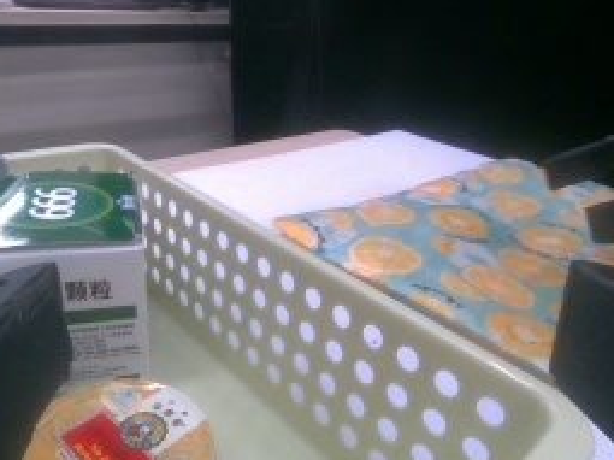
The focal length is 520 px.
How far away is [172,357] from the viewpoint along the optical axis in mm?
261

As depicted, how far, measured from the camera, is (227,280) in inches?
9.62

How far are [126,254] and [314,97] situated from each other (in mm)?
1371

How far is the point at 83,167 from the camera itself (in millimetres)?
304

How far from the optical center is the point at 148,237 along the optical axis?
11.64 inches

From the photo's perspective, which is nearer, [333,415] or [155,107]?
[333,415]

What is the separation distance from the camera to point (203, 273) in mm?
259

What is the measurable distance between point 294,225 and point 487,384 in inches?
10.04

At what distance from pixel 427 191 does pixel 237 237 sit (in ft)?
1.001

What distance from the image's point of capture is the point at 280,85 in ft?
4.965

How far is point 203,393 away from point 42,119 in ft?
4.731

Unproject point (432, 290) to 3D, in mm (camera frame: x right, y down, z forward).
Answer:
(77, 38, 335)

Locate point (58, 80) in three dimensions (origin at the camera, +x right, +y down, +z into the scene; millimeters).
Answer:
(-707, -426, 1431)

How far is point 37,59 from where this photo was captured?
4.504ft

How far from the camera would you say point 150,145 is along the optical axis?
170.2cm

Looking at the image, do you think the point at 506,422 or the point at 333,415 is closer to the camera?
the point at 506,422

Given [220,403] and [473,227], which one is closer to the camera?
[220,403]
